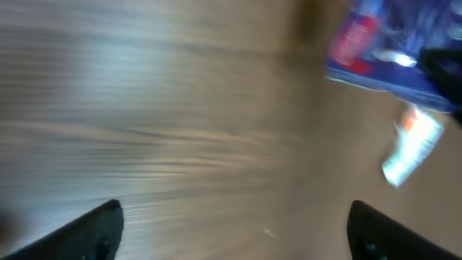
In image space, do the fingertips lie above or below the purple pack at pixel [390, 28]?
Below.

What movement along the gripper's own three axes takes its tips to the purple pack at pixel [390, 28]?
0.144 m right; 0.063 m up; 0.158 m forward.

